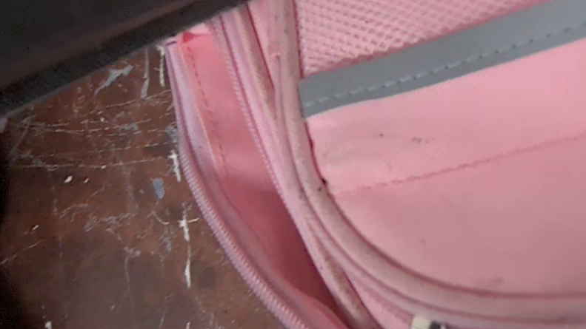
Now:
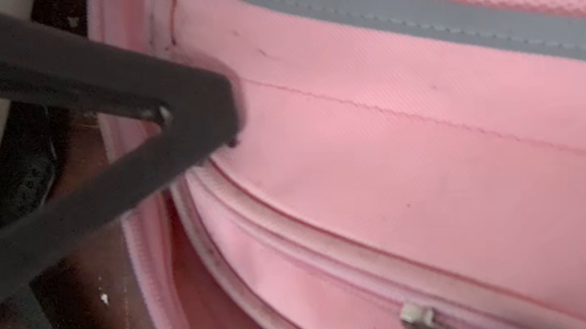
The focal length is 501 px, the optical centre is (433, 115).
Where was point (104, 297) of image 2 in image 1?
[47, 325]
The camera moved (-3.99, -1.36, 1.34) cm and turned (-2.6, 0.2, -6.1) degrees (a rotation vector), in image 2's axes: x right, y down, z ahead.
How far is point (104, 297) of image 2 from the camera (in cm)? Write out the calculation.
Same point in image 1: (47, 325)
Lens distortion: small, but non-square pixels can throw off triangulation
Depth ~ 20.5 cm
